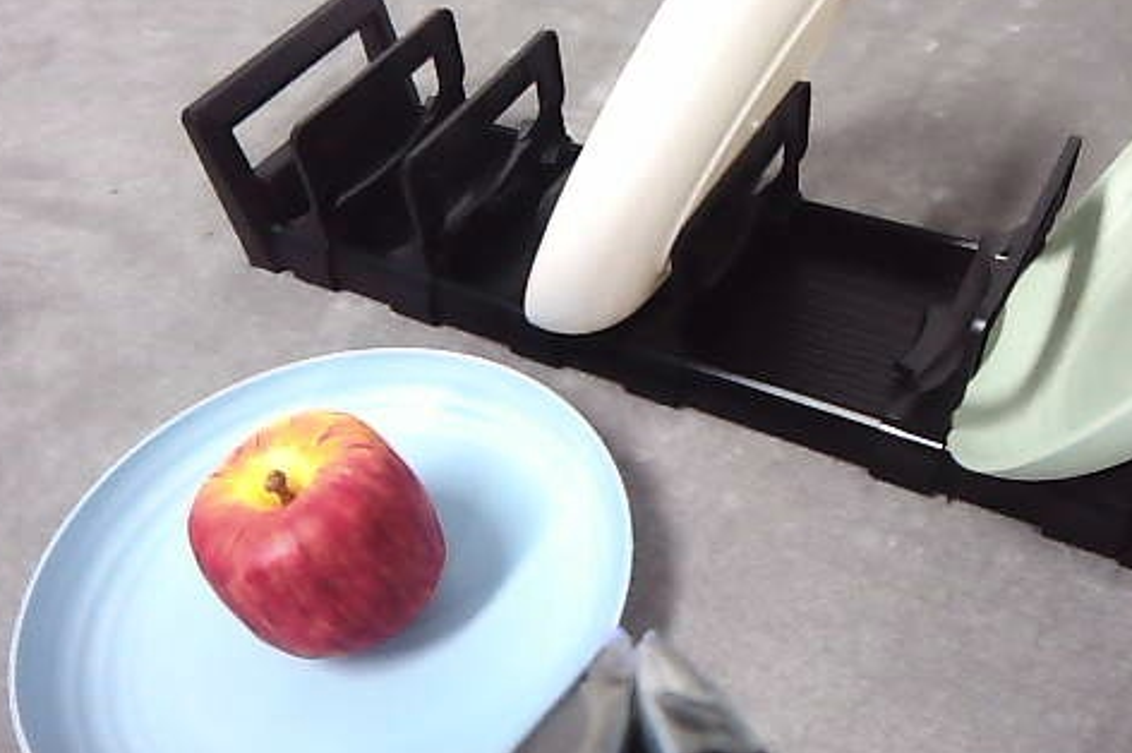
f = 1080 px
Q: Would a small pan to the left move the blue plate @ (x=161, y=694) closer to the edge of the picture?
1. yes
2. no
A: 2. no
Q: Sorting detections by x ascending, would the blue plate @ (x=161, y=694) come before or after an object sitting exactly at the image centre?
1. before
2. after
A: 1. before
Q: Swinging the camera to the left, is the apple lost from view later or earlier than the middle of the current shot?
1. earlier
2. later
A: 2. later
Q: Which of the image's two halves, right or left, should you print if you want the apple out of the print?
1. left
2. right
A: 2. right
